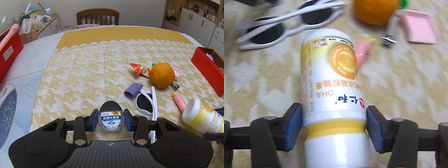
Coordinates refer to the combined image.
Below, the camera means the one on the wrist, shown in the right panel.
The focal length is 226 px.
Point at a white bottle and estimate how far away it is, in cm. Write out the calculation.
Position in the image: (332, 92)
Edges: (301, 101), (363, 98)
Apparent size = √((363 − 301)² + (101 − 98)²) = 62 px
Actual size ≈ 3.8 cm
Depth = focal length × actual size ÷ apparent size = 226 × 3.8 ÷ 62 = 13.9 cm
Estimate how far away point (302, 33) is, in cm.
24.2
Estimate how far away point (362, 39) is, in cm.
24.0
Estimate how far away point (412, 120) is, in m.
0.200
